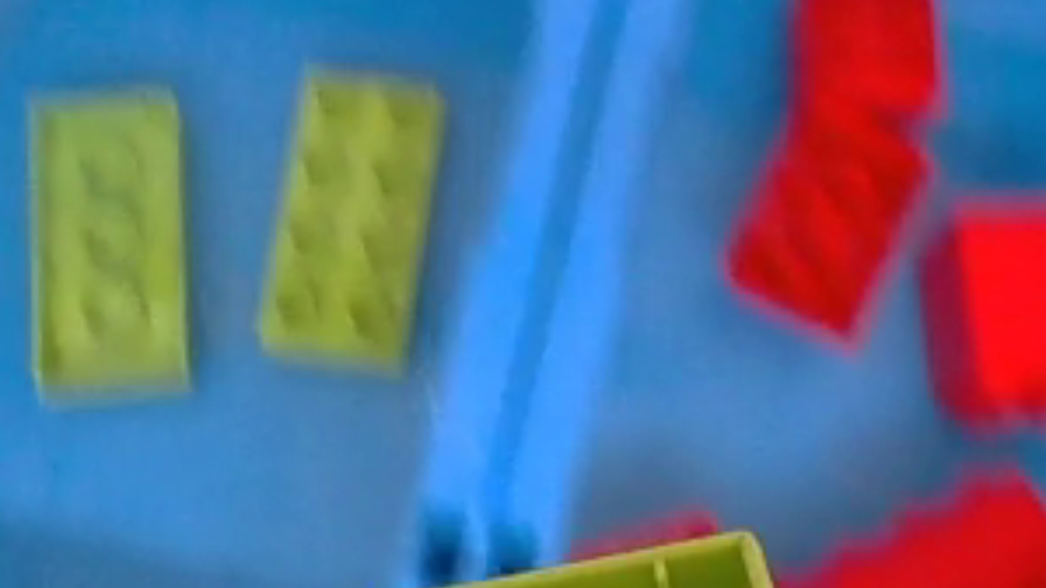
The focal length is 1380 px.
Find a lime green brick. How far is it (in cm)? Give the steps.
Position in the image: (369, 134)
Edges: (329, 363), (376, 80)
Span in pixels = √((376 - 329)² + (363 - 80)²) = 287 px
True span ≈ 6.5 cm
Distance from the camera = focal length · true span / span in pixels = 1380 · 6.5 / 287 = 31.3 cm
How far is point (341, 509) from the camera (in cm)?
30.3
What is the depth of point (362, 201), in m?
0.306
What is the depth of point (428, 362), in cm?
31.0
